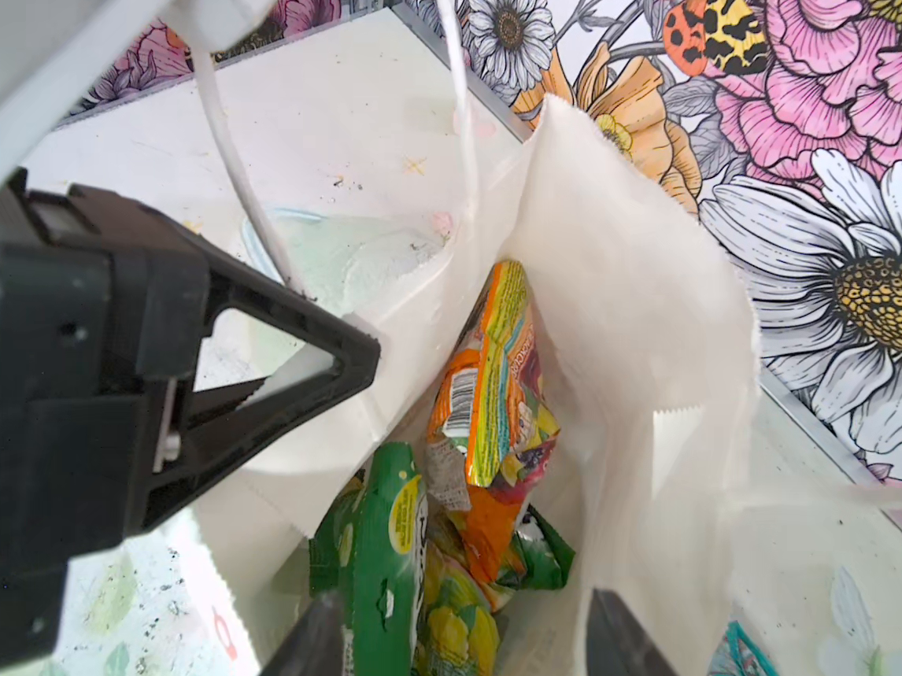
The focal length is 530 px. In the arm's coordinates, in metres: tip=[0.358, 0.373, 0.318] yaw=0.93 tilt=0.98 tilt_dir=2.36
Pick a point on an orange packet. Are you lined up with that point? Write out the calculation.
Orange packet: pixel (492, 376)
Going straight down, the gripper lands at: (391, 626)
Gap right in the image ~ 0.043 m
Gap up in the image ~ 0.101 m
Image right, in the arm's axes = (cos(yaw), sin(yaw)) = (cos(0.93), sin(0.93)) = (0.598, 0.802)
Image up, in the arm's axes = (-sin(yaw), cos(yaw)) = (-0.802, 0.598)
Move = gap right * image right + gap up * image up = 0.043 * (0.598, 0.802) + 0.101 * (-0.802, 0.598) = (-0.055, 0.095) m
Target = tip + move = (0.358, 0.373) + (-0.055, 0.095) = (0.303, 0.468) m
Length of the move = sqrt((-0.055)**2 + 0.095**2) = 0.110 m
Lined up (within 0.02 m)? 0.110 >= 0.02, so no
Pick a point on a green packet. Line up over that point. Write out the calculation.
Green packet: pixel (378, 557)
Going straight down, the gripper lands at: (391, 626)
Gap right in the image ~ -0.007 m
Gap up in the image ~ 0.025 m
Image right, in the arm's axes = (cos(yaw), sin(yaw)) = (cos(0.93), sin(0.93)) = (0.598, 0.802)
Image up, in the arm's axes = (-sin(yaw), cos(yaw)) = (-0.802, 0.598)
Move = gap right * image right + gap up * image up = -0.007 * (0.598, 0.802) + 0.025 * (-0.802, 0.598) = (-0.024, 0.009) m
Target = tip + move = (0.358, 0.373) + (-0.024, 0.009) = (0.334, 0.382) m
Length of the move = sqrt((-0.024)**2 + 0.009**2) = 0.026 m
Lined up before moving (within 0.02 m)? 0.026 >= 0.02, so no
